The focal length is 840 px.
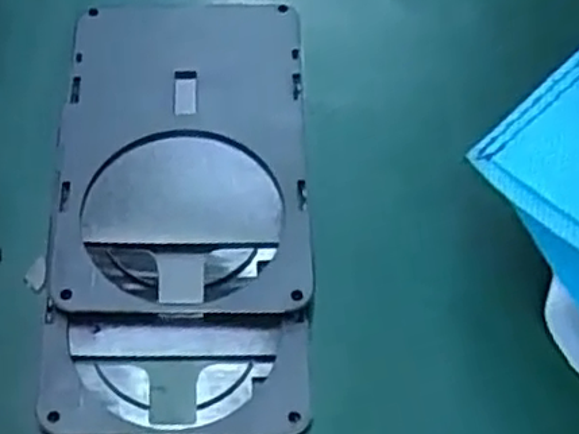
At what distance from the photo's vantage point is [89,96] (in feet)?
0.796

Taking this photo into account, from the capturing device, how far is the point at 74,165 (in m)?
0.229

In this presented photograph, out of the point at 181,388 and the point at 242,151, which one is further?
the point at 242,151

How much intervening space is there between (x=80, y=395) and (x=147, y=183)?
0.062m

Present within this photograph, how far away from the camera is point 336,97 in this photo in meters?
0.263

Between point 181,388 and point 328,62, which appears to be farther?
point 328,62

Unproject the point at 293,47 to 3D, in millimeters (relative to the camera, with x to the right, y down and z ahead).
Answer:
(0, -49, 254)

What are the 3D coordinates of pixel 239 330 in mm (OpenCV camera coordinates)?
(-13, 29, 216)

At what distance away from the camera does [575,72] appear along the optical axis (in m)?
0.208

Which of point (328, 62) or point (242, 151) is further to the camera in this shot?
point (328, 62)

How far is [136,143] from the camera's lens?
0.235m

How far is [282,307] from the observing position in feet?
0.695

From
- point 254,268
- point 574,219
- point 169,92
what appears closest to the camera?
point 574,219

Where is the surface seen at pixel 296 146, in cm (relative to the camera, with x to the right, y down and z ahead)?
(0.1, -1.9, 23.8)

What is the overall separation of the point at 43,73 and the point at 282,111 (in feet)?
0.237

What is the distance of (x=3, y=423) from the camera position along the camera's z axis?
0.640 ft

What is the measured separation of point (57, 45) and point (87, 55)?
0.011m

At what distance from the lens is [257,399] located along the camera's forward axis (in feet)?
0.677

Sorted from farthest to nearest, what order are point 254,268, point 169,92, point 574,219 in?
point 169,92 > point 254,268 > point 574,219

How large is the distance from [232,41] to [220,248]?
0.070 meters

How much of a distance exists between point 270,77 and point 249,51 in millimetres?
12

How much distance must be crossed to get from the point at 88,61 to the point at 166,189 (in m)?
0.050

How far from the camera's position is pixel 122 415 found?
20.2cm
